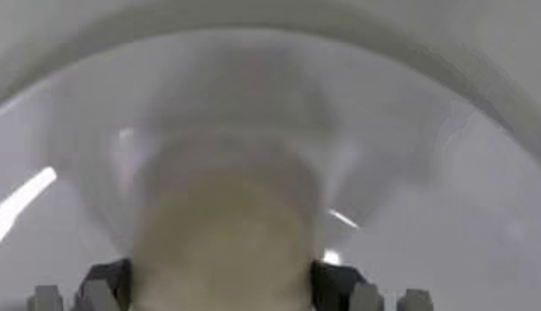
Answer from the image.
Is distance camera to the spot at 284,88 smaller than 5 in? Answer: nope
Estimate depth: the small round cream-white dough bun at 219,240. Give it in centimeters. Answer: 22.9 cm
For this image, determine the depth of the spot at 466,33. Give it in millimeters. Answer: 248 mm
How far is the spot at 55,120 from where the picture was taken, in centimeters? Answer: 21.8 cm
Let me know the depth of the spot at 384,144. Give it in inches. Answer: 9.4 in
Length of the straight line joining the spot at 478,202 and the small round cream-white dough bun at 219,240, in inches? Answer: 4.3 in
